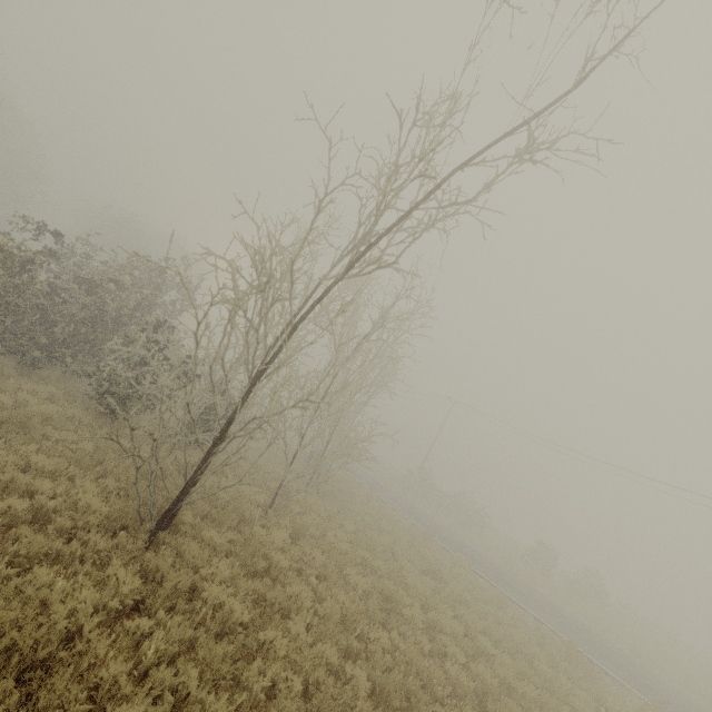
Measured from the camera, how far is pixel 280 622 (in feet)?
21.8

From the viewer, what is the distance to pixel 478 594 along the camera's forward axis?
1462 cm

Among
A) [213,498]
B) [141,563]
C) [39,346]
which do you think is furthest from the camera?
[39,346]

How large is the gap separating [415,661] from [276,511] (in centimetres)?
632

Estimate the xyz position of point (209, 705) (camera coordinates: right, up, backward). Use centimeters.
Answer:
(-182, -434, -442)

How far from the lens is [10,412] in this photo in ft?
27.9

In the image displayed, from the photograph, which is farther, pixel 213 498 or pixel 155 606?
pixel 213 498

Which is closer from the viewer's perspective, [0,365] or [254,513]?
[254,513]

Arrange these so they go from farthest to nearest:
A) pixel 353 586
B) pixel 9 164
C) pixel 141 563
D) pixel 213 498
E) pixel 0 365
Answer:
pixel 9 164 > pixel 0 365 > pixel 213 498 > pixel 353 586 > pixel 141 563

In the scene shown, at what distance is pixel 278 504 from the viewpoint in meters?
12.1

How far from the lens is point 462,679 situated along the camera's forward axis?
7.38 m

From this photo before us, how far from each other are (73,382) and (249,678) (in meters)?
13.7

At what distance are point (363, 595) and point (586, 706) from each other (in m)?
6.38

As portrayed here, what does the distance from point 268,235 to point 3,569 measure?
720cm

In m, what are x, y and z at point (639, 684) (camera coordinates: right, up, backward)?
(11.11, -12.90, -13.97)

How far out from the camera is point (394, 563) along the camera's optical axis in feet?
41.2

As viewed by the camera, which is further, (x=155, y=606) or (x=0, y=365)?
(x=0, y=365)

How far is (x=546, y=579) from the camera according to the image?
1085 inches

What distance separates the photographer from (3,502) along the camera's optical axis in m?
5.67

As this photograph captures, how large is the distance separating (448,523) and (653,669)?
15.2 meters

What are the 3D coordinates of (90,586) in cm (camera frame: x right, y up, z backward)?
(-369, -321, -496)

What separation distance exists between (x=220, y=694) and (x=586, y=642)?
18.6 meters
